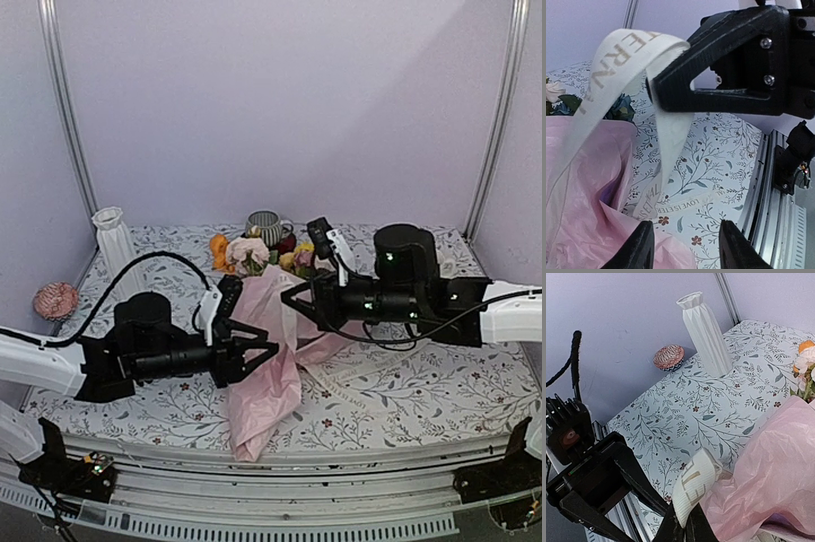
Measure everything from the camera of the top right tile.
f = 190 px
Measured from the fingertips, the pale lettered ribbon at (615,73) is 3 inches away.
